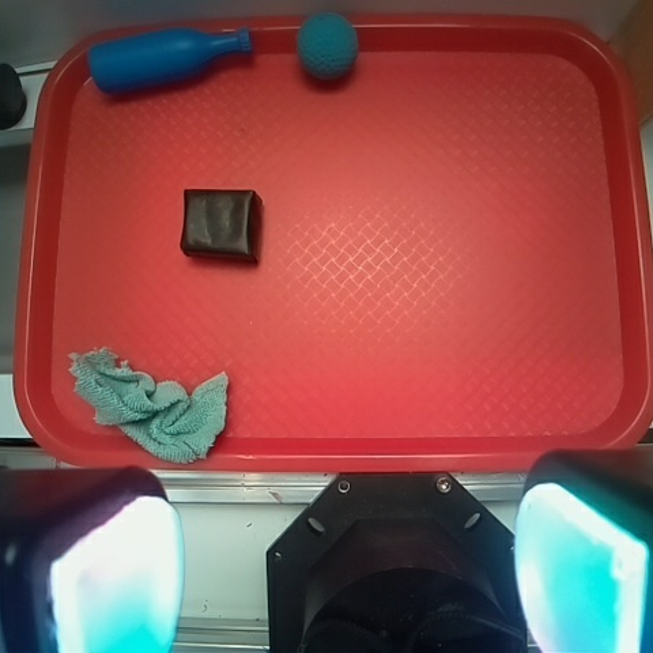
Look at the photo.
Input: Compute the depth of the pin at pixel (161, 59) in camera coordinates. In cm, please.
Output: About 30.9 cm.
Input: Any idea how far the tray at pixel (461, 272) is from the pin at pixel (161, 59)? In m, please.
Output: ~0.262 m
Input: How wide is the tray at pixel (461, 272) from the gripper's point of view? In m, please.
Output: Close to 0.275 m.
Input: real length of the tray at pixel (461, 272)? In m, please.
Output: Best guess, 0.438 m.
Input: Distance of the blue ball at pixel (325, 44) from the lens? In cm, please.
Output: About 30.1 cm.
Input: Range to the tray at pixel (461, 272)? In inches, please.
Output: The depth is 12.2 in.
